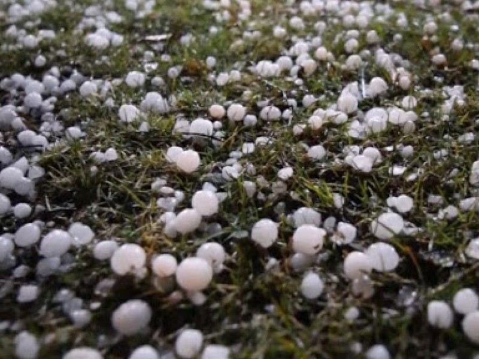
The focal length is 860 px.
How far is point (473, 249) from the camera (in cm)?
22.3
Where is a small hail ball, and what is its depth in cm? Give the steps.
Location: (131, 317)
Opposite edges: (113, 327), (149, 307)
Size in the image = sqrt((149 - 113)**2 + (327 - 307)**2) = 41 px
Real size ~ 1.0 cm
Depth = focal length * real size / size in the image = 860 * 1.0 / 41 = 21.0 cm
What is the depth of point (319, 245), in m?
0.226
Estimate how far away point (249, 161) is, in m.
0.266
